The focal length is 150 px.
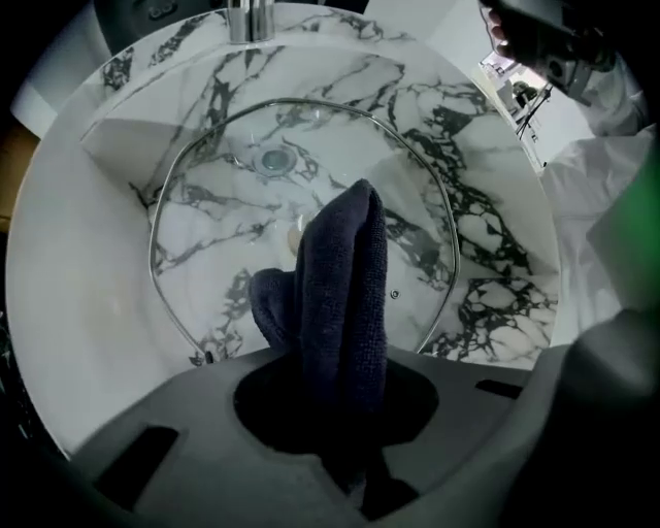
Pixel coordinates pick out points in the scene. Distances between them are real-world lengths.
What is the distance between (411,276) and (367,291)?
0.169 metres

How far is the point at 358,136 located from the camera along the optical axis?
0.699ft

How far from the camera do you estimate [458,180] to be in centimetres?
15.8

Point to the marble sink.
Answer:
(73, 258)

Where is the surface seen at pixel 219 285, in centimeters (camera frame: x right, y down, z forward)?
(-12.2, 2.5, 14.9)

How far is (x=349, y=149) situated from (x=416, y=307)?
0.842 ft

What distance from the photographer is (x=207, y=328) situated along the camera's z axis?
14.0 centimetres

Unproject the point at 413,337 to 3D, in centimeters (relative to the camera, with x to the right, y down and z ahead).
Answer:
(11.6, 10.5, 19.1)

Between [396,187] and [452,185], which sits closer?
[452,185]

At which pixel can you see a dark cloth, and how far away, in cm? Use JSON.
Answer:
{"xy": [345, 269], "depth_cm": 6.9}

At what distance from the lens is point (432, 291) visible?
0.685 ft

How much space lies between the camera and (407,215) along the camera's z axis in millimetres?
216

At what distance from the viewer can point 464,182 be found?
0.496 ft

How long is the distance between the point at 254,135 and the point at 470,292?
0.367 m

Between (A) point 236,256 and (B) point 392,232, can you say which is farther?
(B) point 392,232

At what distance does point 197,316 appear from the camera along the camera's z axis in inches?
5.47

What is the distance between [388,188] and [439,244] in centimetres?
12.5

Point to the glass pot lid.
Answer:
(413, 196)

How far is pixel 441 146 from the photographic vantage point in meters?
0.153

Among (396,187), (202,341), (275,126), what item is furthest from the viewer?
(396,187)
